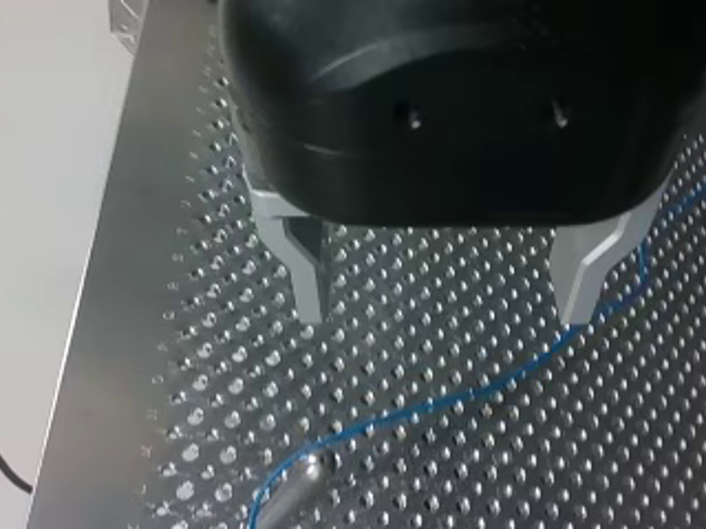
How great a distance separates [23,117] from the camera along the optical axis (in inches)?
18.61

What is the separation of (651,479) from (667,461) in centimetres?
2.0

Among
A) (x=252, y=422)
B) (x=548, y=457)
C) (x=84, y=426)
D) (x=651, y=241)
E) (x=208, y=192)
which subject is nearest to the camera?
(x=84, y=426)

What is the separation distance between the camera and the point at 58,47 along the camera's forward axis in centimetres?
50.9

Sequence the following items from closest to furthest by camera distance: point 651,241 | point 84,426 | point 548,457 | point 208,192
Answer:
point 84,426 → point 548,457 → point 208,192 → point 651,241

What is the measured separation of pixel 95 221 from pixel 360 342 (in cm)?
18.0

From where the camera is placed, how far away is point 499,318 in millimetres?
467

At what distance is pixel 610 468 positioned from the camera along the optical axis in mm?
436

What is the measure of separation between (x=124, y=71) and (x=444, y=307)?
29.1 cm

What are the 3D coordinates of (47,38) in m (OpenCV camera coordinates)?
(-0.222, -0.165, 0.510)

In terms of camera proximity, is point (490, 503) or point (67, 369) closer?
point (67, 369)

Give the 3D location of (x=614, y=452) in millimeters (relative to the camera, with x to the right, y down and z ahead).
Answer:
(176, 127, 440)

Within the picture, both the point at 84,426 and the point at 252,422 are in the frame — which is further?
the point at 252,422

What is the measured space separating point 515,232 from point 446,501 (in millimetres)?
214

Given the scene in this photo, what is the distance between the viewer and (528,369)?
453 mm

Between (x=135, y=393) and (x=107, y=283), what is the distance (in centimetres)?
7.1

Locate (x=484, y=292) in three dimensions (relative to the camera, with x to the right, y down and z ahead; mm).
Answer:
(94, 20, 477)

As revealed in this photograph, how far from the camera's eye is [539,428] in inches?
17.05

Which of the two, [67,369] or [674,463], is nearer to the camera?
[67,369]

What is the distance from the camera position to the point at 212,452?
373mm

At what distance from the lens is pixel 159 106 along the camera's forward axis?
0.48 m

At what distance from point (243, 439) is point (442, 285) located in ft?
0.57

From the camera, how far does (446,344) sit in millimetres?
445
